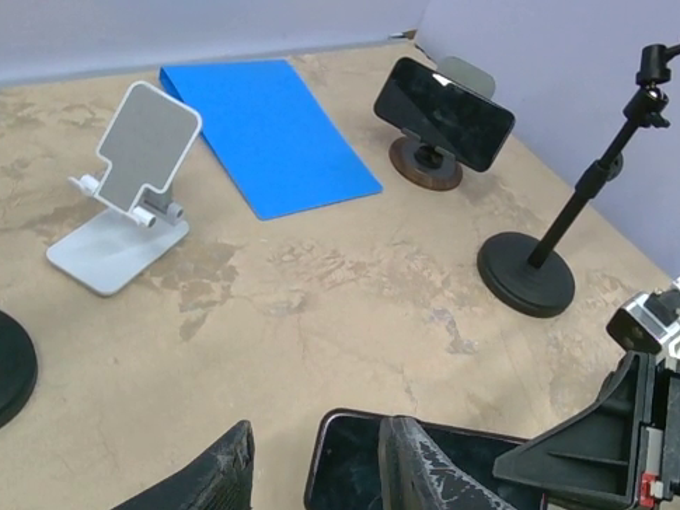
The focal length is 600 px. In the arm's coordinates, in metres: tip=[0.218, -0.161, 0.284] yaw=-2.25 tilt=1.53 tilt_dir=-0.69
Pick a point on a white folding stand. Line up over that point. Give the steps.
White folding stand: pixel (126, 237)
Spot straight below the gripper: below the image
Gap right in the image: about -0.118 m
Gap up in the image: about 0.312 m
Image right, in the arm's axes = (cos(yaw), sin(yaw)) = (cos(-2.25), sin(-2.25)) = (-0.628, -0.778)
Image up, in the arm's axes = (-sin(yaw), cos(yaw)) = (0.778, -0.628)
Move = gap right * image right + gap up * image up = -0.118 * (-0.628, -0.778) + 0.312 * (0.778, -0.628) = (0.317, -0.104) m
New position = tip + move = (0.218, -0.161) + (0.317, -0.104) = (0.535, -0.265) m
Distance to move = sqrt(0.317^2 + (-0.104)^2) = 0.334 m
Already lined up (within 0.02 m)? 0.334 >= 0.02, so no
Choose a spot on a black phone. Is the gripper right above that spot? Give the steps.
Black phone: pixel (341, 500)
Spot straight below the gripper: below the image
Gap right in the image: about 0.067 m
Gap up in the image: about 0.090 m
Image right, in the arm's axes = (cos(yaw), sin(yaw)) = (cos(-2.25), sin(-2.25)) = (-0.628, -0.778)
Image up, in the arm's axes = (-sin(yaw), cos(yaw)) = (0.778, -0.628)
Move = gap right * image right + gap up * image up = 0.067 * (-0.628, -0.778) + 0.090 * (0.778, -0.628) = (0.028, -0.109) m
New position = tip + move = (0.218, -0.161) + (0.028, -0.109) = (0.246, -0.270) m
Distance to move = sqrt(0.028^2 + (-0.109)^2) = 0.113 m
Lined up (within 0.02 m)? 0.113 >= 0.02, so no
